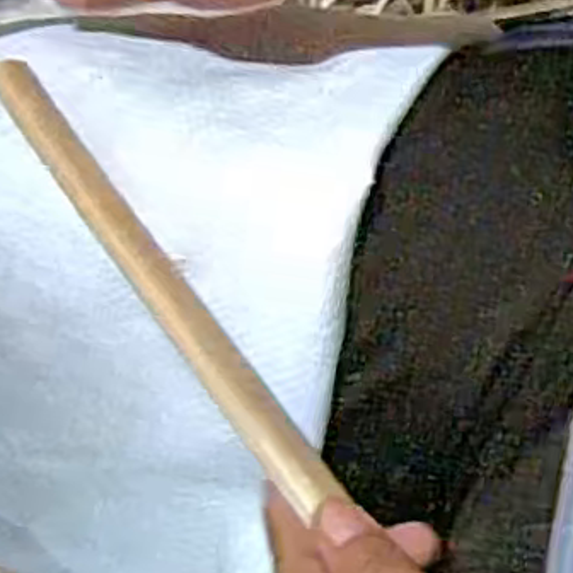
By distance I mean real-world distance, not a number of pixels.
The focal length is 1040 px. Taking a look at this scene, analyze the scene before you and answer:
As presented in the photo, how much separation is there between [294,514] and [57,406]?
14.6cm

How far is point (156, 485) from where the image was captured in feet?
1.360

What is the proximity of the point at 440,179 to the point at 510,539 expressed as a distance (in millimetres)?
125

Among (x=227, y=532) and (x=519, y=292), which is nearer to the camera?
(x=519, y=292)

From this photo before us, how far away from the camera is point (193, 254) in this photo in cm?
37.9

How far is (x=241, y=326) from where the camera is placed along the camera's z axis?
14.59 inches

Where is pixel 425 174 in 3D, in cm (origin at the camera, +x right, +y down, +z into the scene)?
(4.9, -3.9, 36.5)

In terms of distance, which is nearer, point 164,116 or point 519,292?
point 519,292

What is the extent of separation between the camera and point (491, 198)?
0.357m

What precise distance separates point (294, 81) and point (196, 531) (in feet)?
0.588

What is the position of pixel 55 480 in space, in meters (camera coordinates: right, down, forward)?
(-0.098, 0.082, 0.446)

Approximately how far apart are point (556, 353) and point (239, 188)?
126 millimetres

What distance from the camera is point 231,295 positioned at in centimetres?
37.3

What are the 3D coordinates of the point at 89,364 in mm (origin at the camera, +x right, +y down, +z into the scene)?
(-76, 30, 407)

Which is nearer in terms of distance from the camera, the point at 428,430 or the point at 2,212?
the point at 428,430

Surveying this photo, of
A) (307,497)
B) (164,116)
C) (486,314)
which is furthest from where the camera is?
(164,116)

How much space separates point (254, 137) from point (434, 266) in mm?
81

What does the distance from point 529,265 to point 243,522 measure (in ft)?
0.490

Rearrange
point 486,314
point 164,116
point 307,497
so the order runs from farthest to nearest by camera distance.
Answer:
point 164,116 → point 486,314 → point 307,497

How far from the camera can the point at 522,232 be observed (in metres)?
0.353

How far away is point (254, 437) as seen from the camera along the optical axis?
1.099ft

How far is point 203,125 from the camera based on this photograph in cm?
38.5

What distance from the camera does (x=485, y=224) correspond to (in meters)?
0.357
